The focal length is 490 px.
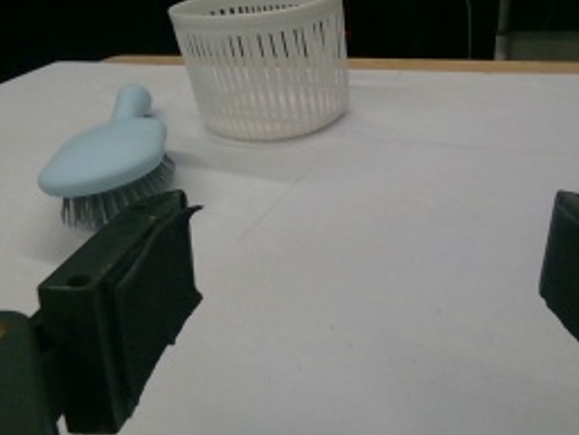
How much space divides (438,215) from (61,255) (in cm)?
21.1

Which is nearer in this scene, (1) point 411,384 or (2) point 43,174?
(1) point 411,384

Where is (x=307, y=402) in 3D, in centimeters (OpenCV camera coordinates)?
(0.7, 6.6, 17.7)

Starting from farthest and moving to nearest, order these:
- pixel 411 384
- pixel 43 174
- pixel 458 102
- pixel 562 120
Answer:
pixel 458 102 > pixel 562 120 > pixel 43 174 > pixel 411 384

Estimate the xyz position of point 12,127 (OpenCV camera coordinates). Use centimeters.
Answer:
(-26.9, -8.8, 49.6)

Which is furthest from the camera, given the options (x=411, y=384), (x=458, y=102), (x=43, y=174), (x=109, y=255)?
(x=458, y=102)

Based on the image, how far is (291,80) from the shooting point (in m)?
0.341

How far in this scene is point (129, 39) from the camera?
154.1 centimetres

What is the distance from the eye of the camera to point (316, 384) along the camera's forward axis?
0.601ft

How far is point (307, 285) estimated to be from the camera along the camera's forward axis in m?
0.230

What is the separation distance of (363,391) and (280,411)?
31mm

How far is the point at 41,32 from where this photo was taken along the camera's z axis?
139.7 centimetres

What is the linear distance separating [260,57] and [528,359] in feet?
0.808

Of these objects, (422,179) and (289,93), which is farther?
(289,93)

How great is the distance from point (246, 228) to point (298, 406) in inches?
4.79

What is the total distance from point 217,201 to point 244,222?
0.032 m

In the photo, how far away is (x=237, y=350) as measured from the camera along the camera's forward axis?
0.204 metres

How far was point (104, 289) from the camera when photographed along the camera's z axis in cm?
6.9

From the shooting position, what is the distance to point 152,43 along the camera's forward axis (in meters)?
1.574

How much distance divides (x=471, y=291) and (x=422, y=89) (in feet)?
0.844

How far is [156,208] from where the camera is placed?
0.091 metres

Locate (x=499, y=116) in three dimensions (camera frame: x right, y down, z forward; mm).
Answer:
(155, -75, 349)
